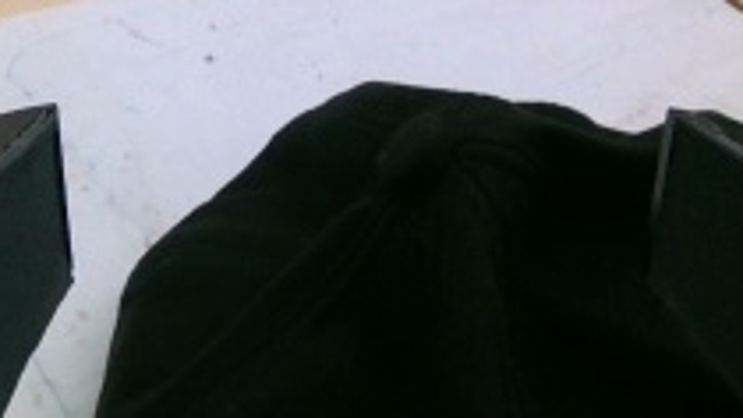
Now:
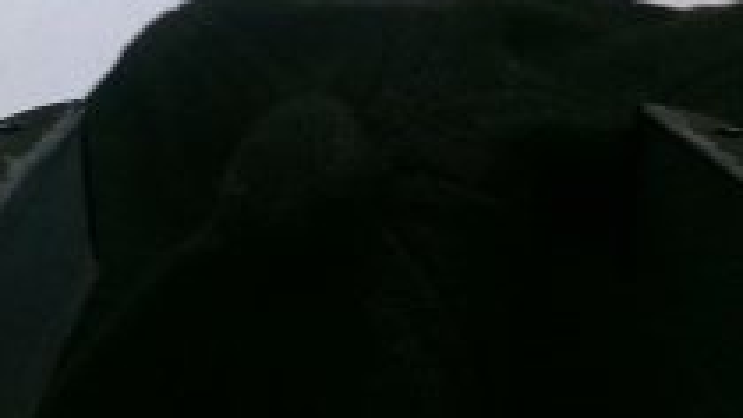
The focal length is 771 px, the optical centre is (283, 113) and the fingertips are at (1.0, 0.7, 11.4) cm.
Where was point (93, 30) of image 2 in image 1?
[230, 136]
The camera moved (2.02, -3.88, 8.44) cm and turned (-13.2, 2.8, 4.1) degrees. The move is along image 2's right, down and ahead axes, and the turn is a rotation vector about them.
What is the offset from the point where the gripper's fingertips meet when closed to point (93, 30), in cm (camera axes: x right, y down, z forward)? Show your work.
Same point in image 1: (230, 136)
Lens distortion: small
With the camera's turn undone = (230, 136) rotated by (13.2, -2.8, -4.1) degrees = (186, -39)
Shift in x = 186 - 93 = 93 px
Pixels from centre = 186 - 283 = -97 px
Depth = (focal length * move right - pixels from centre * move ahead) / shift = (771 * 2.02 - (-97) * 8.44) / 93 = (1557.42 - (-818.68)) / 93 = 2376.1 / 93 = 25.5 cm
Right of the camera = (x - centre x) * depth / focal length = (93 - 283) * 25.5 / 771 = -6.3 cm
Down from the camera = (y - centre y) * depth / focal length = (30 - 113) * 25.5 / 771 = -2.7 cm
Offset = (right, down, depth) - fingertips = (-6.3, -2.7, 25.5) - (1.0, 0.7, 11.4) = (-7.3, -3.4, 14.1) cm
Would the fingertips close on that exact spot? no
